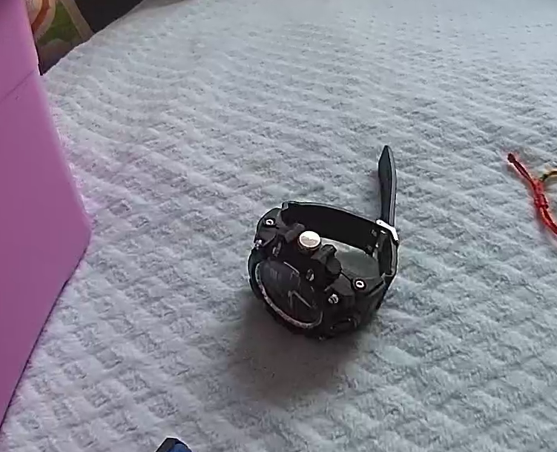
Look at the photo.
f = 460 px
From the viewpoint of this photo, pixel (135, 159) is 33.6 centimetres away.
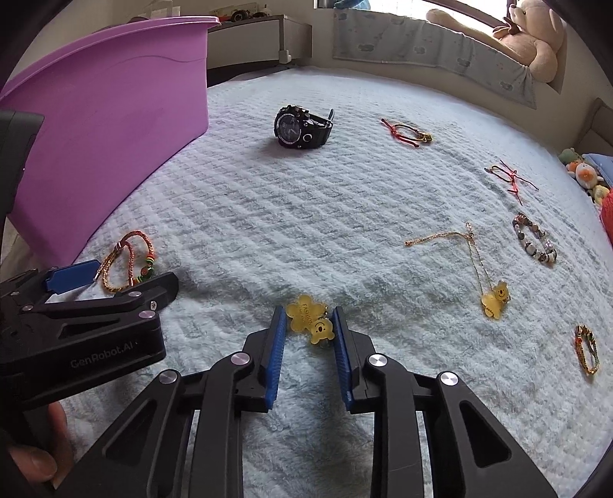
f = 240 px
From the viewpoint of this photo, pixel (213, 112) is 35.7 centimetres away.
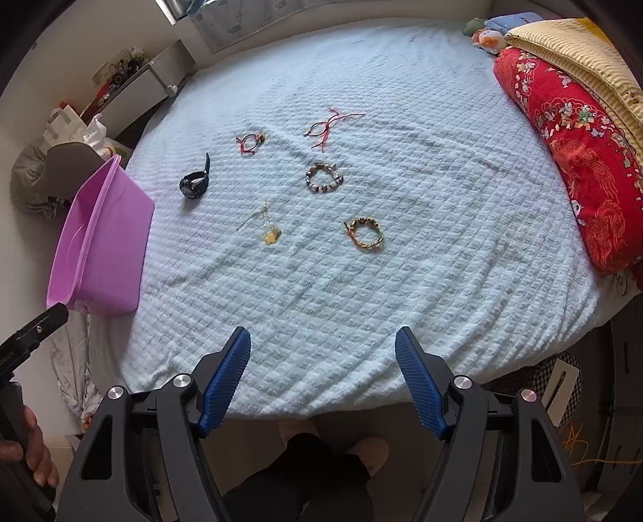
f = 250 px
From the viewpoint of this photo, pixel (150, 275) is 45.3 centimetres away.
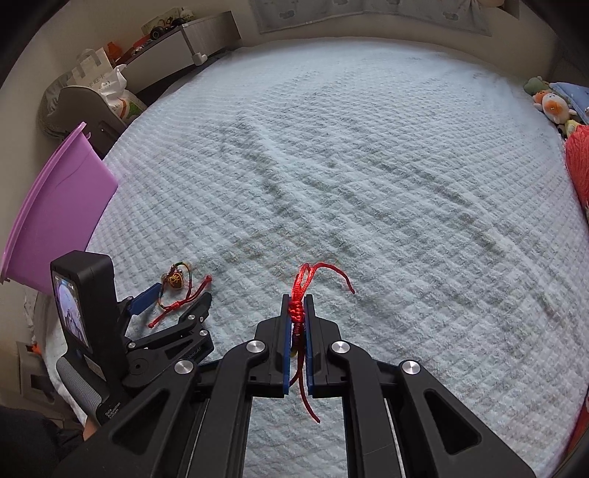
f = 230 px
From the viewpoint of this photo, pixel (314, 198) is 25.3 centimetres away.
